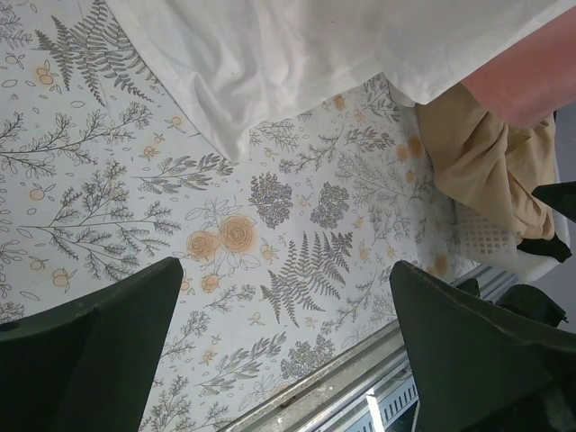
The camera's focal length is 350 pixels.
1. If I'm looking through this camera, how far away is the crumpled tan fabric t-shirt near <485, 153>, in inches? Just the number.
20.4
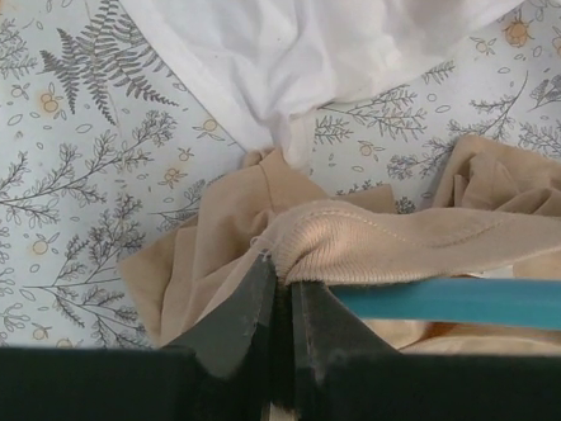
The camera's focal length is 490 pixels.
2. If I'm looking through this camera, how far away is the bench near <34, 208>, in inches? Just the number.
12.7
